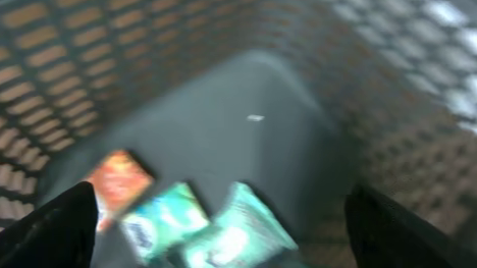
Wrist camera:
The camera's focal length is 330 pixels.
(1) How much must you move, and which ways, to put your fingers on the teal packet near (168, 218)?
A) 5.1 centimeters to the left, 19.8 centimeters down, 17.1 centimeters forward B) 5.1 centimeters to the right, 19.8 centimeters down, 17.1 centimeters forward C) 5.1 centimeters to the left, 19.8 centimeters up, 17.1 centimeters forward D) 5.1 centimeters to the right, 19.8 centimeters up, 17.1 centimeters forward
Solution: A
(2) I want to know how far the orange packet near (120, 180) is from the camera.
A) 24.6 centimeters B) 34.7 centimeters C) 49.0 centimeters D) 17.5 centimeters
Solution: B
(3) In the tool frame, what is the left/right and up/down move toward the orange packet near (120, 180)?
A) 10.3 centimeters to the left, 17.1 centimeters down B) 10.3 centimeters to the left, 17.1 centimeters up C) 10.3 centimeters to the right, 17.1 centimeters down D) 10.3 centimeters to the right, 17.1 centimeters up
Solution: A
